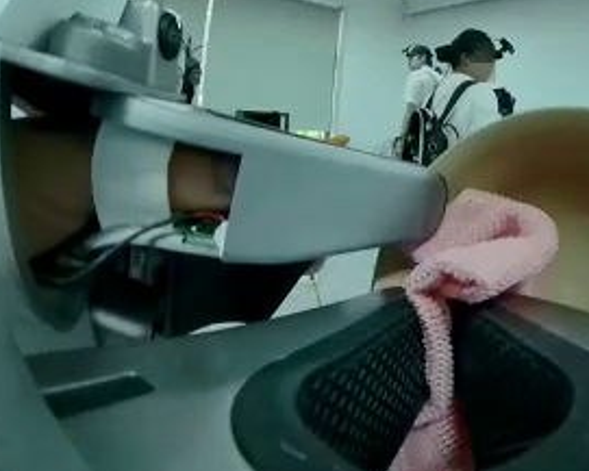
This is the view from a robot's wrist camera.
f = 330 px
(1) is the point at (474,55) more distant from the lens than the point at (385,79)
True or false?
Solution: false
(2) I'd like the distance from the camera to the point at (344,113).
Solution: 4.3 m
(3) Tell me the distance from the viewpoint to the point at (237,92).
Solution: 4.0 m
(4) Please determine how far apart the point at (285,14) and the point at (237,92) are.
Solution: 1.1 m
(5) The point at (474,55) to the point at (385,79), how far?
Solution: 3.6 m
